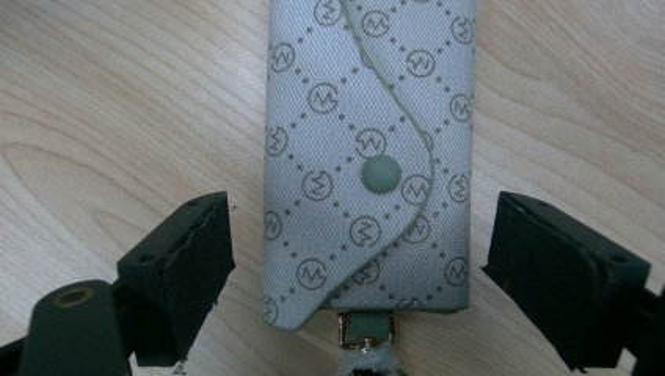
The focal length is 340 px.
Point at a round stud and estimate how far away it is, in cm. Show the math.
Position in the image: (380, 174)
Edges: (361, 173), (400, 173)
Span in pixels = 400 - 361 = 39 px
Actual span: about 1.1 cm
Distance = focal length * actual span / span in pixels = 340 * 1.1 / 39 = 9.6 cm
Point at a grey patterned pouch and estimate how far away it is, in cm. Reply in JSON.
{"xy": [369, 157], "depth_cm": 9.4}
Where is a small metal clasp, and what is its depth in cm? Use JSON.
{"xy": [364, 329], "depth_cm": 10.9}
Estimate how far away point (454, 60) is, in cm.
10.2
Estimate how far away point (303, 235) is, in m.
0.094
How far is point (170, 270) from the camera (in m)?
0.061
